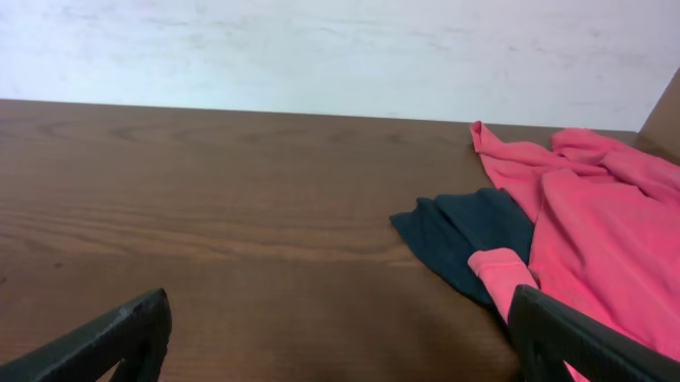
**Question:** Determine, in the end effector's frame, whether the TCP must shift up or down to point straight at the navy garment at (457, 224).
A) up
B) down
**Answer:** B

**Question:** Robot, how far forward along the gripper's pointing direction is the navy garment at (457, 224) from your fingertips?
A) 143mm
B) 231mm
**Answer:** B

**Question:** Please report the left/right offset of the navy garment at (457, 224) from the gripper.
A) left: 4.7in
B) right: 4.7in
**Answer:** B

